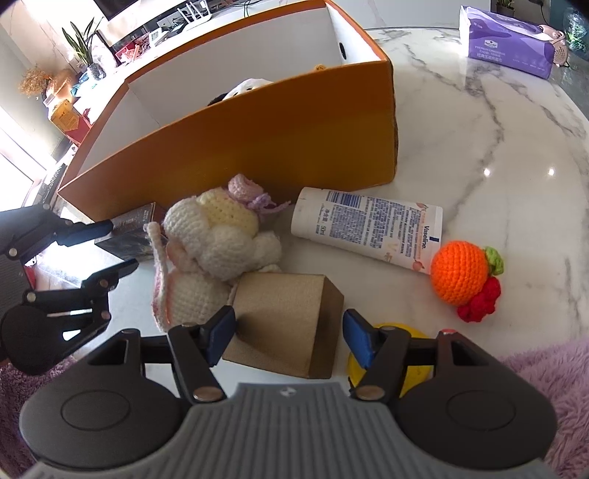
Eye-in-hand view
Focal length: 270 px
crocheted orange position in the image: <458, 271>
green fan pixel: No green fan in view.
pixel of the lotion tube: <368, 225>
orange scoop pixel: Can't see any orange scoop.
the point at <515, 343> distance from the point at <286, 110>: 0.22 meters.
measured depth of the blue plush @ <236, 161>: Not in view.
pixel of the plain brown cardboard box: <291, 321>
